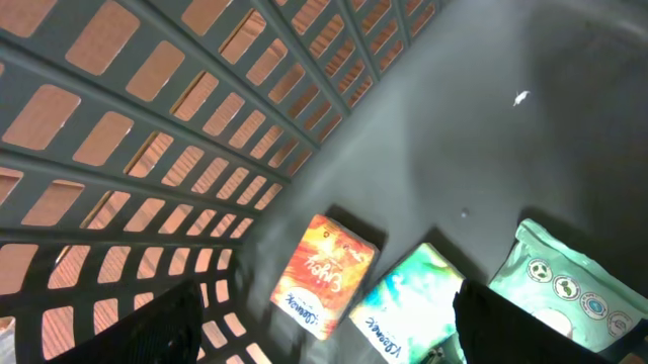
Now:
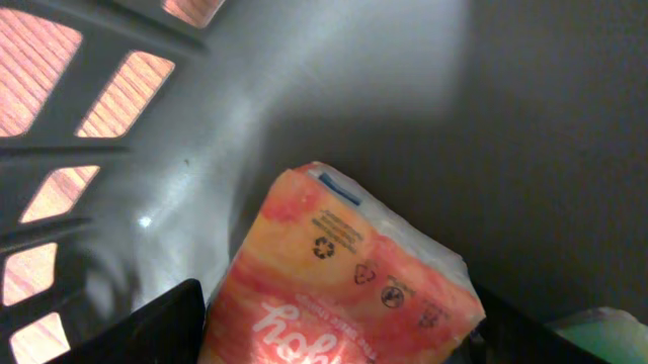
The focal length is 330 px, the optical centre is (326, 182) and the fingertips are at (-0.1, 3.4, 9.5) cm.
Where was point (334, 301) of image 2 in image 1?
[329, 251]
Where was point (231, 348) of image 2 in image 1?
[296, 273]
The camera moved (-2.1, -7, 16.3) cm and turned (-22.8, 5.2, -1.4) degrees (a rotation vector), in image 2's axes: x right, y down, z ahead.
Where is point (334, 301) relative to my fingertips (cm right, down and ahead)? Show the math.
Match in image 1: (329, 251)
Lens distortion: small
Corrected for the turn = (329, 251) rotated by (22.8, -5.2, 1.4) degrees = (299, 118)
Shift in y = 118 − 301 = -183 px
Pixels from centre = 118 − 182 = -64 px
Depth = (focal length × move down − pixels from centre × move ahead) / shift = (330 × (-7) − (-64) × 16.3) / (-183) = (-2310 − (-1043.2)) / (-183) = -1266.8 / (-183) = 6.9 cm
Right of the camera = (x − centre x) × depth / focal length = (334 − 326) × 6.9 / 330 = 0.2 cm
Down from the camera = (y − centre y) × depth / focal length = (301 − 182) × 6.9 / 330 = 2.5 cm
Offset = (right, down, depth) − fingertips = (0.2, 2.5, 6.9) − (-0.1, 3.4, 9.5) = (0.3, -0.9, -2.6) cm
Between the fingers? no
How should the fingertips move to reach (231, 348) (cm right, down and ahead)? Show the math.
Match in image 1: (296, 273)
Lens distortion: small
Corrected for the turn = (296, 273) rotated by (22.8, -5.2, 1.4) degrees = (266, 138)
Shift in y = 138 − 348 = -210 px
Pixels from centre = 138 − 182 = -44 px
Depth = (focal length × move down − pixels from centre × move ahead) / shift = (330 × (-7) − (-44) × 16.3) / (-210) = (-2310 − (-717.2)) / (-210) = -1592.8 / (-210) = 7.6 cm
Right of the camera = (x − centre x) × depth / focal length = (231 − 326) × 7.6 / 330 = -2.2 cm
Down from the camera = (y − centre y) × depth / focal length = (348 − 182) × 7.6 / 330 = 3.8 cm
Offset = (right, down, depth) − fingertips = (-2.2, 3.8, 7.6) − (-0.1, 3.4, 9.5) = (-2.1, 0.4, -1.9) cm
Between the fingers? maybe
